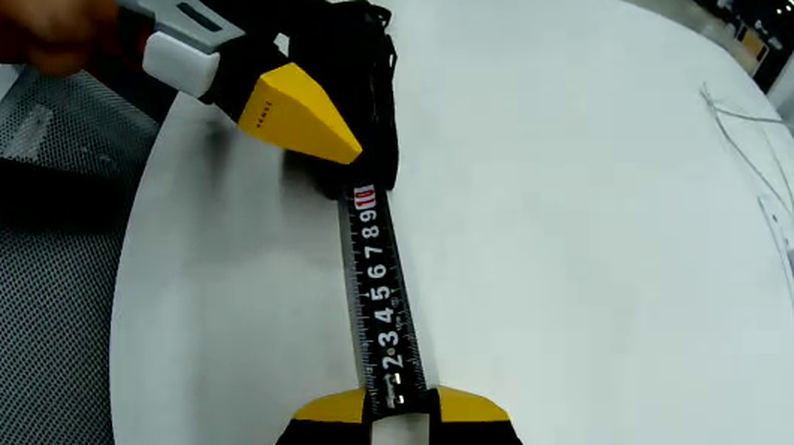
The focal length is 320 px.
Q1. What width must the gripper clear to close on the tape measure? Roughly is fine.
A1. 2cm

